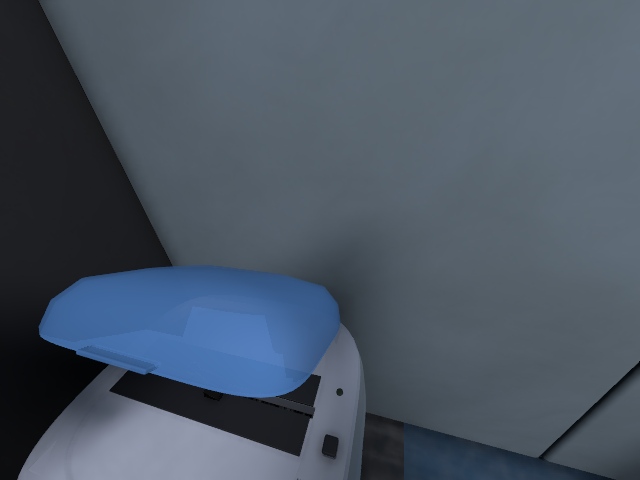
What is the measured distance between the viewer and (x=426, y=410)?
56.2 centimetres

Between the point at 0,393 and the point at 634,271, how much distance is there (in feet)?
2.550

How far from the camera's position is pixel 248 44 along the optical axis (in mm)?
271

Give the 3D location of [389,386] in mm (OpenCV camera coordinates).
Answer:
(156, 330, 552)

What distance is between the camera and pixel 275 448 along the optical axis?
240 millimetres

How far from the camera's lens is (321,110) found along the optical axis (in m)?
0.286

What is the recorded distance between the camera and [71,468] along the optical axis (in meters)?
0.240

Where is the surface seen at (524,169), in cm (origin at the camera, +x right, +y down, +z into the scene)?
(21.9, -7.5, 26.2)

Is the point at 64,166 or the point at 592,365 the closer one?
the point at 64,166

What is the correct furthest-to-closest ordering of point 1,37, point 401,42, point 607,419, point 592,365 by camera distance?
point 607,419 > point 592,365 > point 1,37 > point 401,42

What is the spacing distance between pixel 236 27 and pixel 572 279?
0.499 metres

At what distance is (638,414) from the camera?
39.8 centimetres

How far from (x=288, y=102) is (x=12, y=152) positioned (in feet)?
1.112

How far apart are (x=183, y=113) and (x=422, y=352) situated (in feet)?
1.821

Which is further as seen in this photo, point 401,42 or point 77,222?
point 77,222

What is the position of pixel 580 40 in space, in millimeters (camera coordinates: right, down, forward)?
(216, -166, 204)

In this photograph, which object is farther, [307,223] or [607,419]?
[607,419]

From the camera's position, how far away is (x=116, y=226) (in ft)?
1.362

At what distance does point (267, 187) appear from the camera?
1.187ft

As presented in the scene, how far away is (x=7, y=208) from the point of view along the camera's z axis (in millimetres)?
296

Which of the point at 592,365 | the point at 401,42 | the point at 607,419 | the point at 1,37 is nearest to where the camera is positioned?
the point at 401,42

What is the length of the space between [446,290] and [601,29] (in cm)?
30.4

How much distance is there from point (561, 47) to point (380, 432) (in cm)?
77.8
